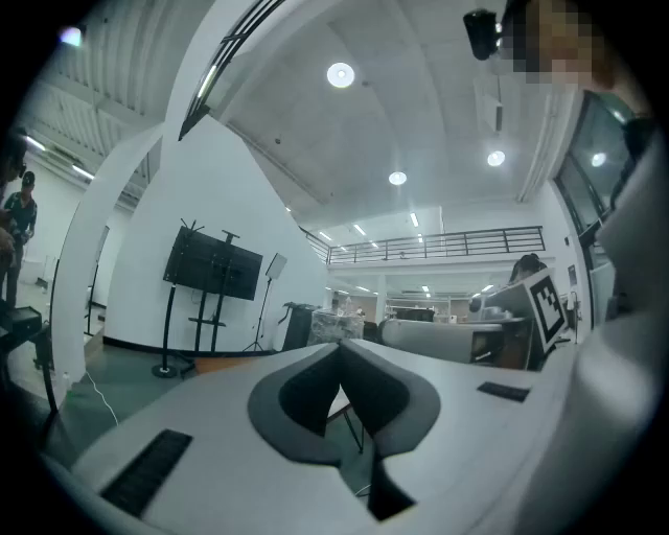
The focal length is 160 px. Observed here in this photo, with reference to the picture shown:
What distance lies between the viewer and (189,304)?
157.5 cm

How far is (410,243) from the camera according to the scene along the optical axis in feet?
16.62

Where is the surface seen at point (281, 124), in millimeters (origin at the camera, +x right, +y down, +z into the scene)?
(-1582, -4167, 3602)

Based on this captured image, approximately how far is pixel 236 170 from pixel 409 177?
4.87 meters

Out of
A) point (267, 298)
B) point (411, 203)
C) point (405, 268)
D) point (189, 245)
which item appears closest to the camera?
point (189, 245)

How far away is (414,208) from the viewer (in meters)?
5.57

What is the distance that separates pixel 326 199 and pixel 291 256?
164.64 inches

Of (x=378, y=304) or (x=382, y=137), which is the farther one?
(x=378, y=304)

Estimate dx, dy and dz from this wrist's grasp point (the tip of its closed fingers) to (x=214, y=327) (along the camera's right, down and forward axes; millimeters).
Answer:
(-1444, 683, 1435)

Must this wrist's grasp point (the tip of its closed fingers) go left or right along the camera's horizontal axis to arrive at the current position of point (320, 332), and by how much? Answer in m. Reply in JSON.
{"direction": "left", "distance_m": 0.187}

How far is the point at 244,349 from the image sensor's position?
2136 millimetres

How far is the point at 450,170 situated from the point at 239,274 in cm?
602.2

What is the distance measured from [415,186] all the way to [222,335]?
641.7 centimetres

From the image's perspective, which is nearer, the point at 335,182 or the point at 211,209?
the point at 211,209

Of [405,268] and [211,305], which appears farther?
[405,268]

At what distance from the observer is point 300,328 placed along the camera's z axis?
7.290 ft

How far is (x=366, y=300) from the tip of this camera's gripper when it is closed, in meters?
6.77

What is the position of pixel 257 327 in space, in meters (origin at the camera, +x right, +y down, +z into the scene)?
(-1.313, 1.045, 2.415)

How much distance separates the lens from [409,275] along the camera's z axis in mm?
4662

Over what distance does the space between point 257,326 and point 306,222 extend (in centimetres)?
641.1

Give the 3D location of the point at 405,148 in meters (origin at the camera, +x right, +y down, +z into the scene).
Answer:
(2.001, -3.376, 3.719)

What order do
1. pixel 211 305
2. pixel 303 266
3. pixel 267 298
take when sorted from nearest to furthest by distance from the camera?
pixel 211 305 → pixel 267 298 → pixel 303 266

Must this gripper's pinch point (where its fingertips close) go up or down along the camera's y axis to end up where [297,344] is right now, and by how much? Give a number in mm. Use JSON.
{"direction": "down", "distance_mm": 1100}

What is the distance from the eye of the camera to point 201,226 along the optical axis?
5.708 feet

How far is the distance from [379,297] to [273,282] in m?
3.52

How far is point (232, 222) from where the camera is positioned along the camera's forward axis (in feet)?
6.97

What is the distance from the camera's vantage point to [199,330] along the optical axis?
1.39 metres
